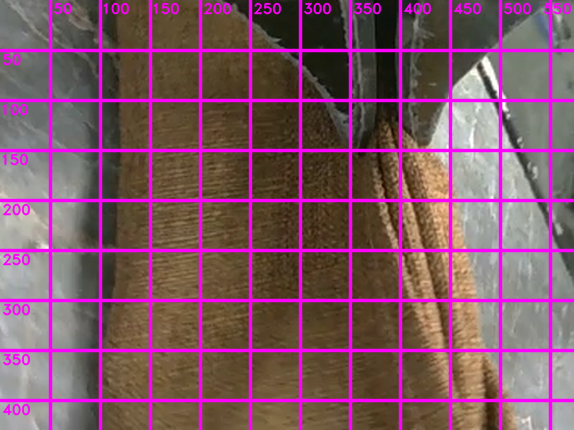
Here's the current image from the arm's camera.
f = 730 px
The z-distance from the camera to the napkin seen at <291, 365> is 13.7 cm.
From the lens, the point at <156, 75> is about 14.6 cm away.
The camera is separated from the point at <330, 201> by 13.8 cm.
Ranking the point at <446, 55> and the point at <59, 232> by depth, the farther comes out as the point at <59, 232>.
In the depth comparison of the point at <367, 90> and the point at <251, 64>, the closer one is the point at <367, 90>.
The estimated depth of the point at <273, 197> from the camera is 14.2 cm.
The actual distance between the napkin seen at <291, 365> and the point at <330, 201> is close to 3.2 cm.
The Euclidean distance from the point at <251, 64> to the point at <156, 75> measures 1.9 cm.
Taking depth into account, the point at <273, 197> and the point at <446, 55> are 5.7 cm apart.
